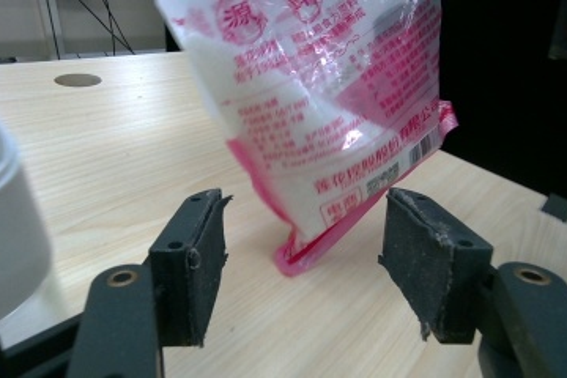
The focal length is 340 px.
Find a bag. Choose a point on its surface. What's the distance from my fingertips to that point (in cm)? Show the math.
Where the fingertips would meet: pixel (308, 211), depth ≈ 11.4 cm
Bag: pixel (323, 111), depth ≈ 15.6 cm
Ahead = object depth - fingertip depth = 15.6 - 11.4 = 4.2 cm
Right of the fingertips ≈ 1.1 cm
Down from the fingertips ≈ -4.3 cm
Straight-line distance = √(ahead² + right² + down²) = √(4.2² + 1.1² + (-4.3)²) = 6.1 cm
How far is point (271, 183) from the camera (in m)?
0.17
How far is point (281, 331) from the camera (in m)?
0.17
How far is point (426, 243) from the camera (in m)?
0.08
